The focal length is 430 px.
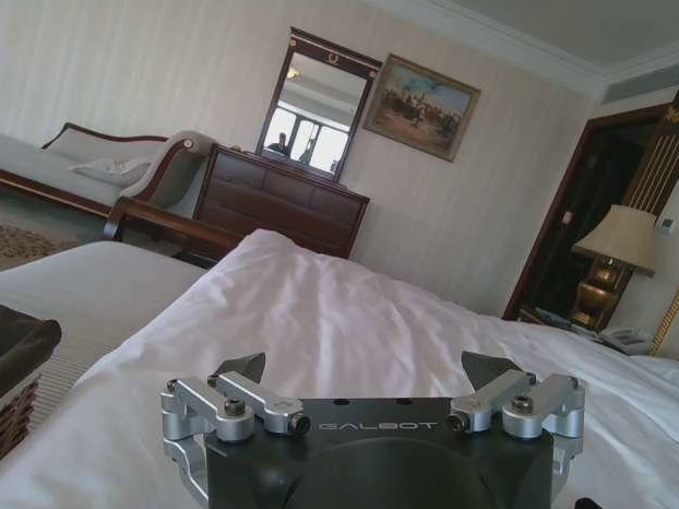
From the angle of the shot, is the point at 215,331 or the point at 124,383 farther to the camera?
the point at 215,331

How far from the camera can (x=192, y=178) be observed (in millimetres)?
3173

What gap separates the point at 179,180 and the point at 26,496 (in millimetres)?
2930

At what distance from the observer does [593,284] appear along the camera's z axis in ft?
8.033

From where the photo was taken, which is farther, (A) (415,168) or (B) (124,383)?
(A) (415,168)

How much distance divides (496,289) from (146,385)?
11.997 feet

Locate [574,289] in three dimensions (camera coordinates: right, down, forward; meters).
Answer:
(1.918, 0.289, 3.478)

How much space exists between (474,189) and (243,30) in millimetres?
2182

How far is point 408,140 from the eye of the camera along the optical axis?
345.7 cm

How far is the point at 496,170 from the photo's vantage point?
3552mm

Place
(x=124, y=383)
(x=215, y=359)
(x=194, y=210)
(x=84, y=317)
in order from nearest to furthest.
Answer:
1. (x=124, y=383)
2. (x=215, y=359)
3. (x=84, y=317)
4. (x=194, y=210)

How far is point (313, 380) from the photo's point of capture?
2.004 feet

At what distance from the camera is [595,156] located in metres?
3.406

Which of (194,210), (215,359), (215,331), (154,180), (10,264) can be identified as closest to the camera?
(215,359)

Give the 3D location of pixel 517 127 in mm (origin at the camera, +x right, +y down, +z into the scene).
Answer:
(1454, -1037, 3502)

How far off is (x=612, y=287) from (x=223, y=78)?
9.846ft

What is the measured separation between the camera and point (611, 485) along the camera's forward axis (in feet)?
2.055

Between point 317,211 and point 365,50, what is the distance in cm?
134.2

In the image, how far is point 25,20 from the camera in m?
3.119

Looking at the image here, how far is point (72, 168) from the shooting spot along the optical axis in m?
2.678

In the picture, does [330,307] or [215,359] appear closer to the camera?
[215,359]

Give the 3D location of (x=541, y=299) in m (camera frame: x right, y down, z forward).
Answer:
(1.691, 0.378, 3.567)

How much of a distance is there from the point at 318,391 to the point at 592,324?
235.7cm
